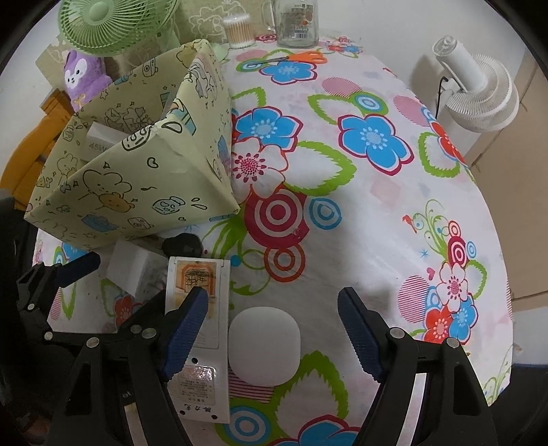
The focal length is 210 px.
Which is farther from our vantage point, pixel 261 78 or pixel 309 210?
pixel 261 78

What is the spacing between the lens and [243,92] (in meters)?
0.227

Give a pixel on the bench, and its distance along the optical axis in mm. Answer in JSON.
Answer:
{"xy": [376, 219], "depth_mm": 152}

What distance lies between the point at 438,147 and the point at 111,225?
1.083 feet

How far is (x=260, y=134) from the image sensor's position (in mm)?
194

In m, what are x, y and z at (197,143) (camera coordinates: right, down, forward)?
(-0.039, -0.047, 0.097)

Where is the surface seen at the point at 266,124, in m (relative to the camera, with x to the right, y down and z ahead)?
(-0.006, -0.115, 0.199)

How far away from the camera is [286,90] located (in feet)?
0.717

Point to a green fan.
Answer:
(102, 24)

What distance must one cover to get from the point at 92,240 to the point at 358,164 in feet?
0.855

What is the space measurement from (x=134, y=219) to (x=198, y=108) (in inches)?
3.50

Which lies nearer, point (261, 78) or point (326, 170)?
point (326, 170)

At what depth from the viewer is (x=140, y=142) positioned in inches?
2.92

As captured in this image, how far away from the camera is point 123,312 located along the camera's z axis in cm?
15.0

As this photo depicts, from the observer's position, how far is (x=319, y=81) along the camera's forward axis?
0.221 m

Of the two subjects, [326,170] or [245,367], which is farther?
[326,170]

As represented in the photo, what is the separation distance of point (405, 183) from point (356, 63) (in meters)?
0.242

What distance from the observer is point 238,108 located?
21.5cm

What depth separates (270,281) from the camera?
0.147 meters

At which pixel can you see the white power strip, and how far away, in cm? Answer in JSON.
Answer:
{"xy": [220, 354], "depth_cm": 11.7}

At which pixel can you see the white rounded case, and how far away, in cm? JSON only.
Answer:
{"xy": [263, 345], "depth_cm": 11.8}
